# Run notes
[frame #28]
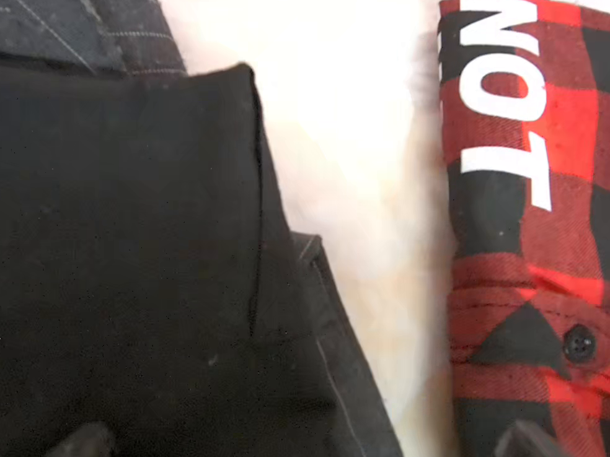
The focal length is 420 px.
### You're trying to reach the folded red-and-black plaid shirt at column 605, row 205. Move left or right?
right

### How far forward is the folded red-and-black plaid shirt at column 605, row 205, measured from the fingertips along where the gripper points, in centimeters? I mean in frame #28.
9.1

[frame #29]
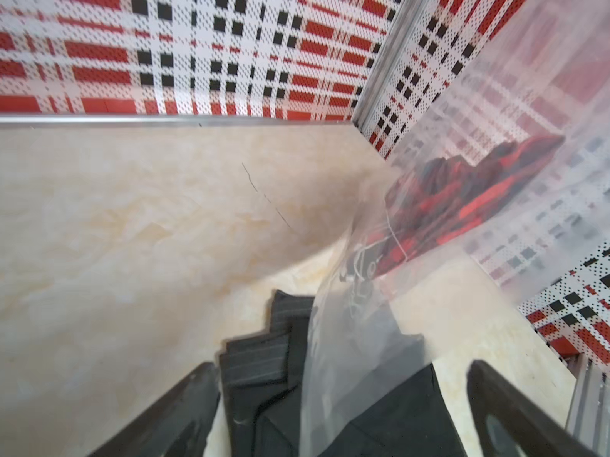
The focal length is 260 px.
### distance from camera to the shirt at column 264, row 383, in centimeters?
26.5

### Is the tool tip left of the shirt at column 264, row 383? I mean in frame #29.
no

